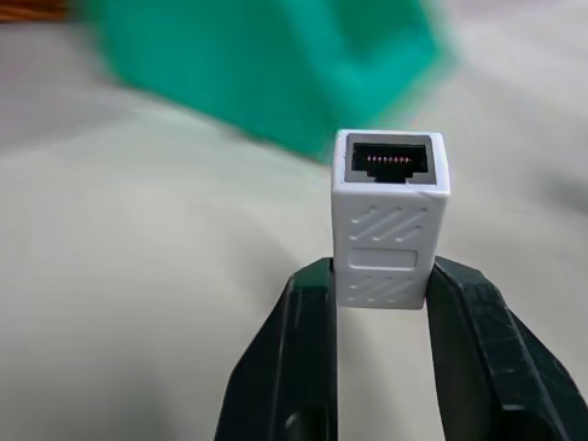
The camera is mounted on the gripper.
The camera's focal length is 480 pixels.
The range from the camera to the coupler is 8.9 cm.
The coupler measures 2.0 cm across.
Lengthwise, the coupler comes in at around 3.7 cm.
